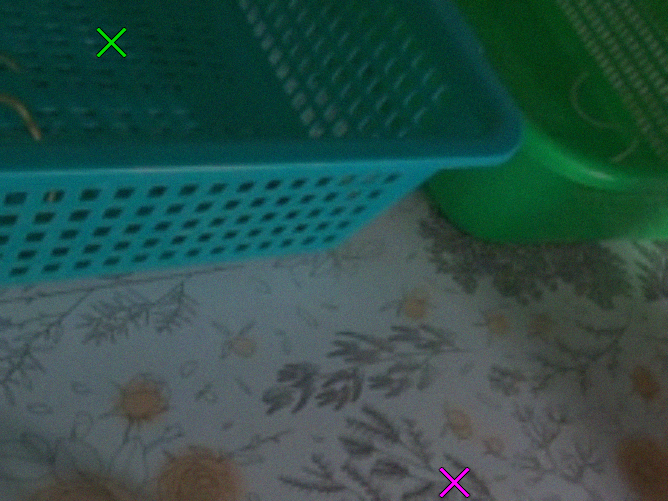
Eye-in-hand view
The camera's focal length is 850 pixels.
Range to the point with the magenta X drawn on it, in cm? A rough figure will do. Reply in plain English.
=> Depth: 35 centimeters.
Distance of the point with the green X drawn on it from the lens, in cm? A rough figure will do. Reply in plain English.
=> Depth: 43 centimeters.
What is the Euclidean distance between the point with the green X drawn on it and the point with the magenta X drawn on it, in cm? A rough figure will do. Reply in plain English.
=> They're about 26 centimeters apart.
